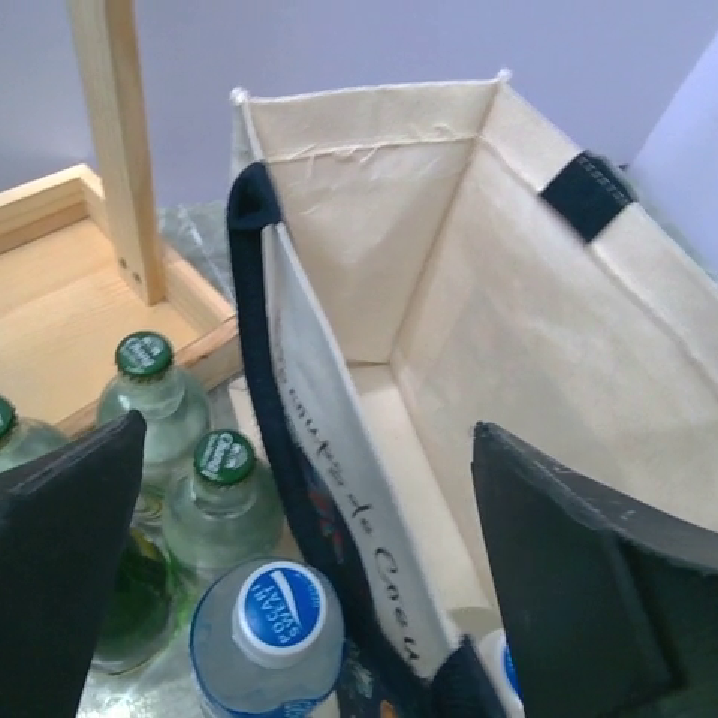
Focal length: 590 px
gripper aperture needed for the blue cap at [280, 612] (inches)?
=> 1.1 inches
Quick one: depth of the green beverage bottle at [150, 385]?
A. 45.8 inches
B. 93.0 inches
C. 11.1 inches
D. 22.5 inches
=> C. 11.1 inches
